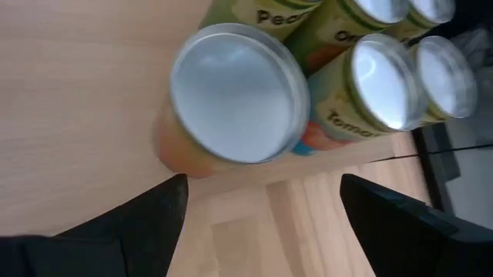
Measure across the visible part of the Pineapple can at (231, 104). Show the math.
True span ≈ 6.5 cm
Edge pixels: (169, 87), (305, 124)
Apparent span = sqrt((305 - 169)^2 + (124 - 87)^2) = 141 px
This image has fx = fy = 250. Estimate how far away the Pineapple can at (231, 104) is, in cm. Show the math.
Distance from the camera = focal length * true span / apparent span = 250 * 6.5 / 141 = 11.5 cm
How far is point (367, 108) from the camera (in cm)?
14.7
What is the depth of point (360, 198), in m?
0.092
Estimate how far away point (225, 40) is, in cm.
11.6
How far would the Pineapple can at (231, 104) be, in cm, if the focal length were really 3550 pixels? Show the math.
Distance from the camera = focal length * true span / apparent span = 3550 * 6.5 / 141 = 163.7 cm
